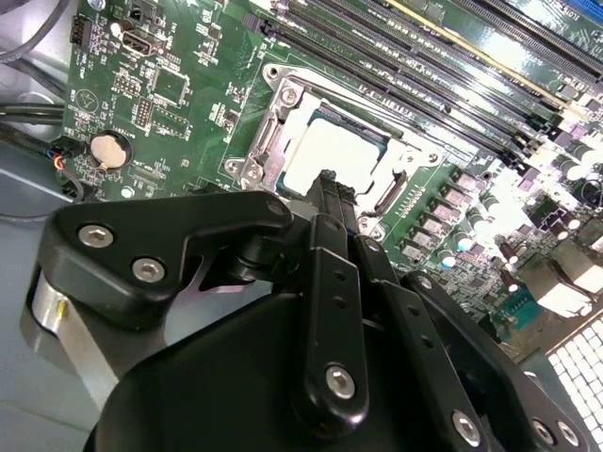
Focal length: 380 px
**Question:** What distance is the spot at (197, 66) from the camera at?
a. 32 cm
b. 56 cm
c. 19 cm
**Answer:** c

**Question:** Please tell me the depth of the spot at (527, 42) as seen from the camera.
a. 68 cm
b. 33 cm
c. 16 cm
d. 141 cm
**Answer:** c

**Question:** What's the distance from my viewpoint to the spot at (249, 213)?
a. 88 cm
b. 21 cm
c. 43 cm
d. 10 cm
**Answer:** d

**Question:** Which of these two is further from the camera: the spot at (572, 435), the spot at (354, 224)?
a. the spot at (354, 224)
b. the spot at (572, 435)
**Answer:** a

**Question:** camera to the spot at (583, 237) distance pls
a. 42 cm
b. 21 cm
**Answer:** b

**Question:** Estimate the real-world distance between the spot at (249, 213) and the spot at (583, 237).
a. 20 cm
b. 87 cm
c. 10 cm
d. 42 cm
**Answer:** a

**Question:** Could you estimate how far the spot at (563, 82) is from the camera?
a. 17 cm
b. 61 cm
c. 116 cm
d. 33 cm
**Answer:** a

